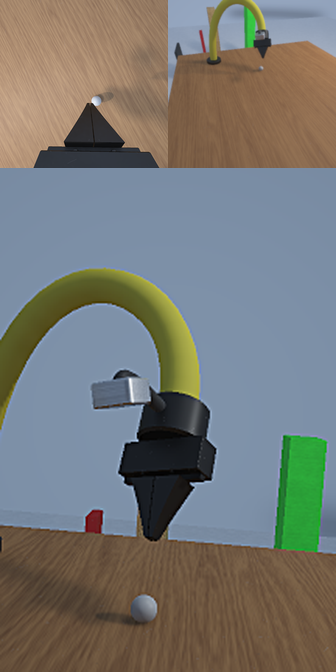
As for point (73,69) and point (38,137), the farther away is point (38,137).
The nearer to the camera, of point (124,84) and point (16,84), is point (124,84).
Seen from the camera, the ball at (96,100) lies at a depth of 0.181 m.
The estimated depth of point (72,0) from the camera is 0.206 m.
Between point (124,84) and point (72,0), the distance is 0.282 m.
Point (117,78) appears at a camera distance of 0.193 m.
